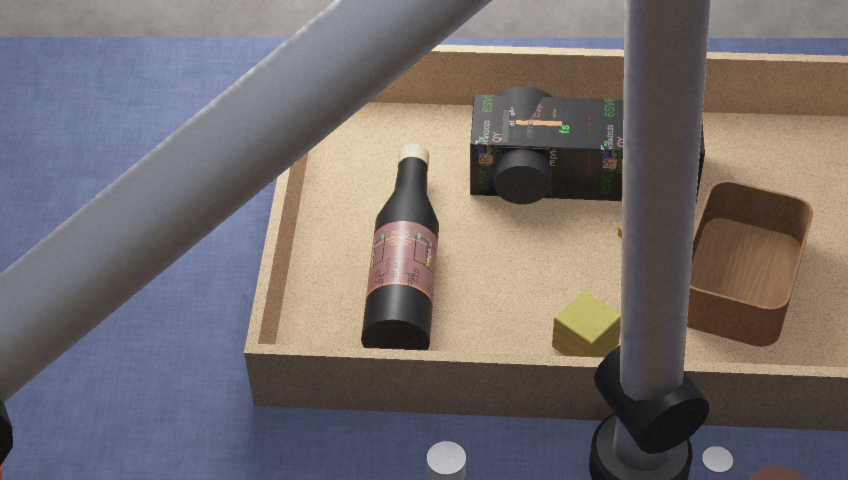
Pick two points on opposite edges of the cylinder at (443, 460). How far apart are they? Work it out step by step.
Actual span ≈ 3.1 cm
Endpoints: (427, 460), (465, 460)
Apparent span = 465 − 427 = 38 px
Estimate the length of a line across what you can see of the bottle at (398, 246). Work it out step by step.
Actual span ≈ 5.9 cm
Endpoints: (372, 244), (436, 250)
Apparent span = √((436 − 372)² + (250 − 244)²) = 64 px
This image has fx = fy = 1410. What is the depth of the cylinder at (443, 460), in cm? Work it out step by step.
Distance = focal length × actual span ÷ apparent span = 1410 × 3.1 ÷ 38 = 115.0 cm
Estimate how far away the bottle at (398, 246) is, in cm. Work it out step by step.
Distance = focal length × actual span ÷ apparent span = 1410 × 5.9 ÷ 64 = 130.0 cm
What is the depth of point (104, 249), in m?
0.646
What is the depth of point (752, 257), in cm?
132.2
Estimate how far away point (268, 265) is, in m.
1.236
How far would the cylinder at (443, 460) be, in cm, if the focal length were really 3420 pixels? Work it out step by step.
Distance = focal length × actual span ÷ apparent span = 3420 × 3.1 ÷ 38 = 279.0 cm
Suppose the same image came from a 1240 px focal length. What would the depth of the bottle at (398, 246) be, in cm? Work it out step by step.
Distance = focal length × actual span ÷ apparent span = 1240 × 5.9 ÷ 64 = 114.3 cm
